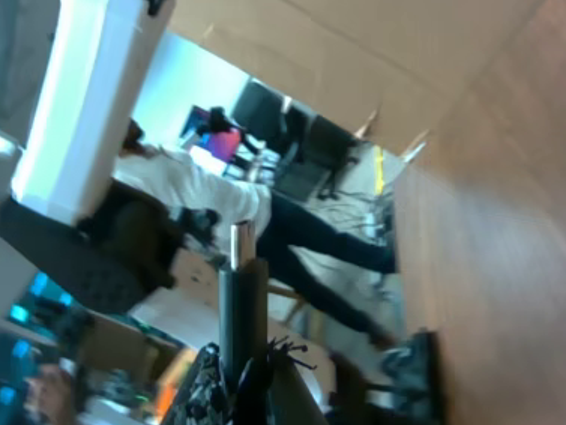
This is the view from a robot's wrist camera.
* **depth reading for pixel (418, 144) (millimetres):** 925
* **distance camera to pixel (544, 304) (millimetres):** 503
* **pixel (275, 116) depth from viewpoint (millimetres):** 3412
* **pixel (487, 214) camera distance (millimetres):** 662
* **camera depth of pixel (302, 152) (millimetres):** 3561
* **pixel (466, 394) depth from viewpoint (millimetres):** 546
